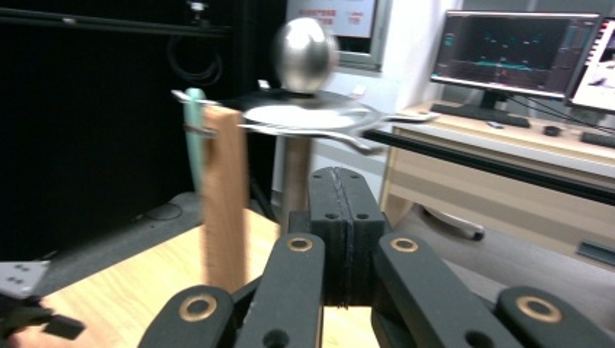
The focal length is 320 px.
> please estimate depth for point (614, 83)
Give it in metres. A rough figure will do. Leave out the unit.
1.2
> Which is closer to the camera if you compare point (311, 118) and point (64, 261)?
point (311, 118)
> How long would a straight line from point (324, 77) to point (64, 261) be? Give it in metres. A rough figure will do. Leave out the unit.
1.7
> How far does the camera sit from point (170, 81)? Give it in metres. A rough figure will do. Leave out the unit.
1.5
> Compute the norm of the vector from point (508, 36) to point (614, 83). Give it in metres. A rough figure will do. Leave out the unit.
0.4
